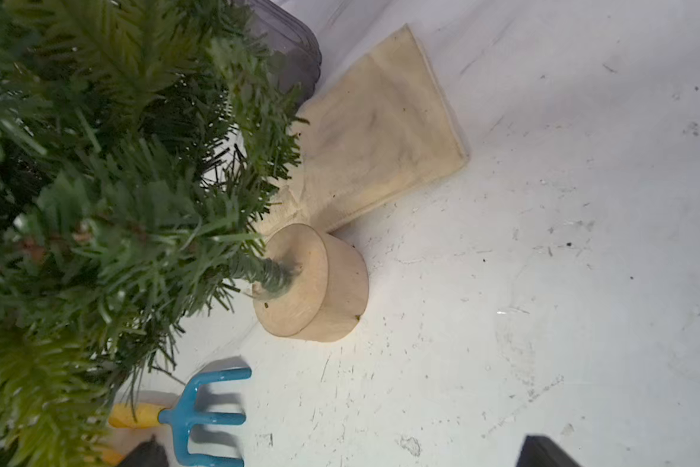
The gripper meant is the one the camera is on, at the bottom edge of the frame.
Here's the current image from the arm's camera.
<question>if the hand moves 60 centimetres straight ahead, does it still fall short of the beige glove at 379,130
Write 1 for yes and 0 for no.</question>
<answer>0</answer>
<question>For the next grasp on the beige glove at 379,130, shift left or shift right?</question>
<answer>right</answer>
